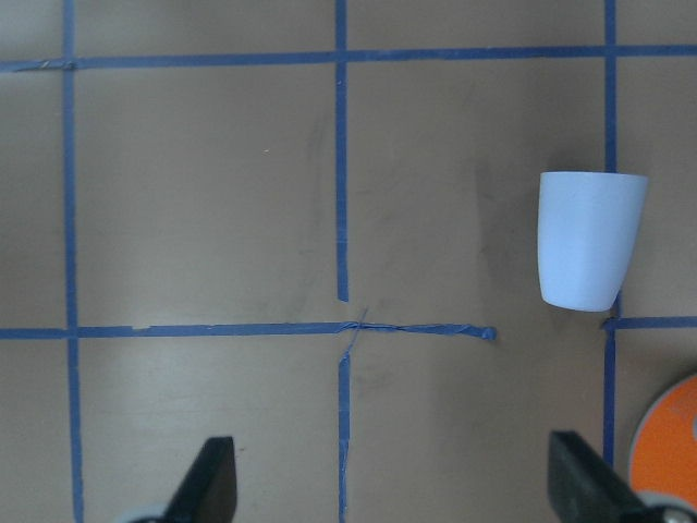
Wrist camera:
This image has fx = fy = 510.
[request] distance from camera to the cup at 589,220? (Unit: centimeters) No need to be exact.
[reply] The cup at 589,220 sits about 38 centimeters away.
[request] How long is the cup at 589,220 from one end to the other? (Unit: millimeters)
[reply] Estimated 106 millimeters.
